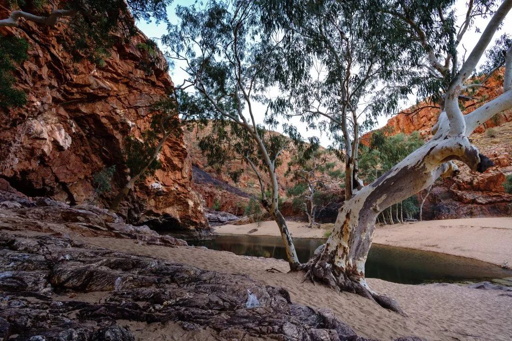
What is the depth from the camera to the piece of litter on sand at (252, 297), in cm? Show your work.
Opposite edges: (248, 289), (248, 308)
True size parallel to the image plane ≈ 23.7 cm
Size in the image = 308 - 289 = 19 px
Focal length ≈ 250 px
Distance = focal length · true size / size in the image = 250 · 23.7 / 19 = 311.8 cm
